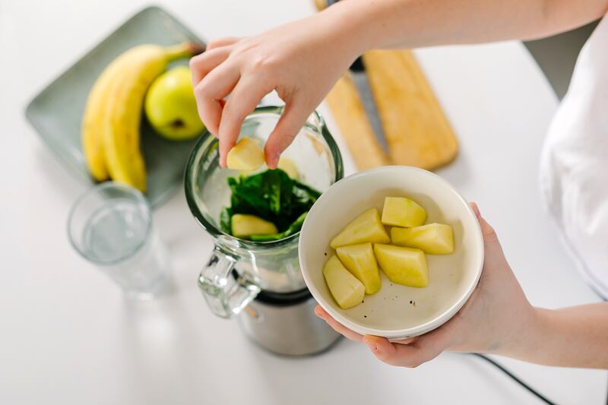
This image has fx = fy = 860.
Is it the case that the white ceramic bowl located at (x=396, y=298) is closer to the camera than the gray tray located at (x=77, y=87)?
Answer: yes
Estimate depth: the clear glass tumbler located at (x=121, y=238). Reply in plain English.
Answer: The distance between the lens and the clear glass tumbler located at (x=121, y=238) is 97.3 cm.
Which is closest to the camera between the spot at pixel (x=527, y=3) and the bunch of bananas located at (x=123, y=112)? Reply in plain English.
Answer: Between the bunch of bananas located at (x=123, y=112) and the spot at pixel (x=527, y=3), the nearer to the camera turns out to be the spot at pixel (x=527, y=3).
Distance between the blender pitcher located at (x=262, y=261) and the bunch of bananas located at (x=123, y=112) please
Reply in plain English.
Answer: The vector from the blender pitcher located at (x=262, y=261) to the bunch of bananas located at (x=123, y=112) has a length of 31.9 cm.
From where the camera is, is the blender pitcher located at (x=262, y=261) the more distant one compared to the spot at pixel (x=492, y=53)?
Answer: no
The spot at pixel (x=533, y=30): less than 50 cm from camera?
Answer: no
